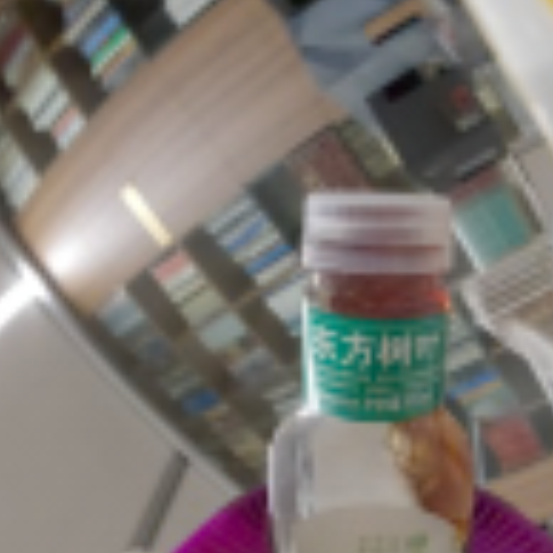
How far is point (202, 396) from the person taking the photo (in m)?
2.969

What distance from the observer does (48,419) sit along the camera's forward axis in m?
2.601

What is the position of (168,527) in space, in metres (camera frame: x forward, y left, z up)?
(2.780, 0.733, -1.534)

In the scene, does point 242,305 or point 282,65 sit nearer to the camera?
point 282,65

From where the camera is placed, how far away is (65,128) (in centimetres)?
236.7

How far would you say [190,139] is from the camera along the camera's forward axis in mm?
2232

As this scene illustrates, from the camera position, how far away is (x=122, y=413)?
3036 mm

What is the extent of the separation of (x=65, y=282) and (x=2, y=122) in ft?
3.411

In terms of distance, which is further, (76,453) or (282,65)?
(76,453)

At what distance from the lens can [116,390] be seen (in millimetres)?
3085

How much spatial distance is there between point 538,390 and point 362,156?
1.577 meters

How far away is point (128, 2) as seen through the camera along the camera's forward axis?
234.2cm

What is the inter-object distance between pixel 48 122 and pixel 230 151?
1.076 metres

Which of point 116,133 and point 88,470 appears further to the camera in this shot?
point 88,470

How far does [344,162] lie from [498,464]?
2057 millimetres

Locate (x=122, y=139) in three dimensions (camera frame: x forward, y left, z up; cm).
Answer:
(231.6, 77.6, 66.5)

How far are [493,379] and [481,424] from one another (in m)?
0.344

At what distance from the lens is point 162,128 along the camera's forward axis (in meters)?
2.238

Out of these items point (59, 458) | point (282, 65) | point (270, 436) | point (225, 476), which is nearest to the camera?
point (282, 65)

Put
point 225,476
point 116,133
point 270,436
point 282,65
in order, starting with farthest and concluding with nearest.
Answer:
point 225,476, point 270,436, point 116,133, point 282,65

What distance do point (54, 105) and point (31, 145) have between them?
0.364m

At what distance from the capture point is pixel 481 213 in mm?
2066

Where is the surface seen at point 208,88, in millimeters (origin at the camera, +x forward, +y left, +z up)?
(2099, 327, 829)
